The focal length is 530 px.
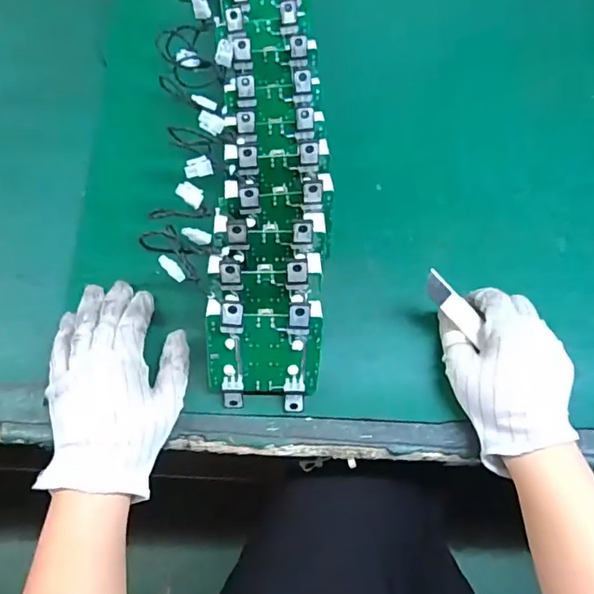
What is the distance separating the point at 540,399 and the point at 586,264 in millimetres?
166

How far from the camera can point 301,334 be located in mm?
388

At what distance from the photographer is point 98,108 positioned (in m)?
0.543

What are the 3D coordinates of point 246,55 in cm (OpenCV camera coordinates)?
(-4.4, -20.6, 46.3)

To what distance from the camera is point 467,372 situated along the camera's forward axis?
0.407 metres

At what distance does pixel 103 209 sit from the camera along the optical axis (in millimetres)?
503

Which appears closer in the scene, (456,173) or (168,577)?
(456,173)

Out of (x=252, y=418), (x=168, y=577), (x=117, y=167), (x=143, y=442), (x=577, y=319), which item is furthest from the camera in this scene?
(x=168, y=577)

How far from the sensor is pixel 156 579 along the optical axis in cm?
100.7

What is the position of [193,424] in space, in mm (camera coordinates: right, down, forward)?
(-83, 102, 418)

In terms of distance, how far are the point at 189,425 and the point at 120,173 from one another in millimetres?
263

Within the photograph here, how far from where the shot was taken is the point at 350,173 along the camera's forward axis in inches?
20.40

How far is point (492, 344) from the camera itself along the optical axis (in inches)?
16.07

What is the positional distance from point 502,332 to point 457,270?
90 millimetres

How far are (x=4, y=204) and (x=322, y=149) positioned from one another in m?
0.302

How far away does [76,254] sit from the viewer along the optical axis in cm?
47.5

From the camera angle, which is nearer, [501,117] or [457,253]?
[457,253]

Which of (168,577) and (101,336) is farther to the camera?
(168,577)

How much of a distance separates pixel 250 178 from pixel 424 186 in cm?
18.4

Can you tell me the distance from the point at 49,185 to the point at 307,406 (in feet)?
1.063

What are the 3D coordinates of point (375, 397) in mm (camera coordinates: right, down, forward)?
(63, 83, 436)

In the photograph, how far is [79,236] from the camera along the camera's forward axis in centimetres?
48.5

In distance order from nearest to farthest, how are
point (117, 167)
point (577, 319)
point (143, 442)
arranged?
1. point (143, 442)
2. point (577, 319)
3. point (117, 167)
